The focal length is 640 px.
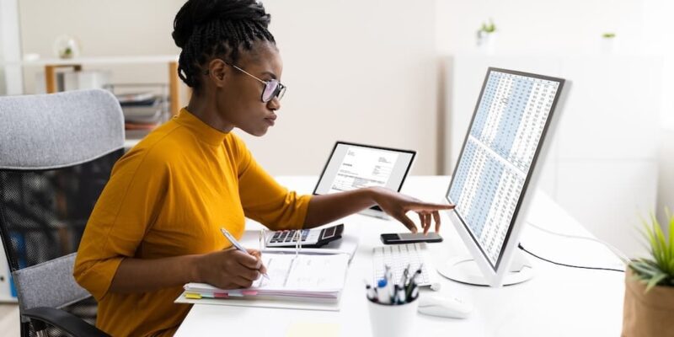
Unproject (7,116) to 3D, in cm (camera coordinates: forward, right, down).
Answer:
(137, -71, -11)

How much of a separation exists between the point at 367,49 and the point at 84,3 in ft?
4.94

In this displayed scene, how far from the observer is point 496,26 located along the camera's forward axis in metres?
3.51

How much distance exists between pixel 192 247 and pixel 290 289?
0.25m

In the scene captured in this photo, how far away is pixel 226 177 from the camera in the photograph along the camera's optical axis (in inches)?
56.6

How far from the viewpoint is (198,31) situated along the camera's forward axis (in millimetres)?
1335

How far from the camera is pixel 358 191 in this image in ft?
5.37

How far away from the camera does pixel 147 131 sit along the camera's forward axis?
3.01 m

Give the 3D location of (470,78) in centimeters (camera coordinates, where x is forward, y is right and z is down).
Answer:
(319, 67, -45)

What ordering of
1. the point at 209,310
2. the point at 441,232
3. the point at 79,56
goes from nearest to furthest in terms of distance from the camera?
the point at 209,310 → the point at 441,232 → the point at 79,56

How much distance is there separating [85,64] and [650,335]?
3110mm

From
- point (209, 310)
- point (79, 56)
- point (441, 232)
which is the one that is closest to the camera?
point (209, 310)

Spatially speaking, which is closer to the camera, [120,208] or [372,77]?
[120,208]

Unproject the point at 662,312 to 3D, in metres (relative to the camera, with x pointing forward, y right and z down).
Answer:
(0.84, 0.43, 0.19)

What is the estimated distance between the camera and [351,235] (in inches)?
63.8

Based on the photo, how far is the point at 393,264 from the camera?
1.39m

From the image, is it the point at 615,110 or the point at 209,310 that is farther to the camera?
the point at 615,110

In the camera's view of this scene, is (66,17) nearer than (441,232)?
No

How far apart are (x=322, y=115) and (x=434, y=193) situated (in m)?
1.39

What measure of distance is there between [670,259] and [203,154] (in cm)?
91

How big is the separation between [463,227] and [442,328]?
1.09 ft

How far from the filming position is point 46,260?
1431 mm

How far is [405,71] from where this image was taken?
10.8 feet
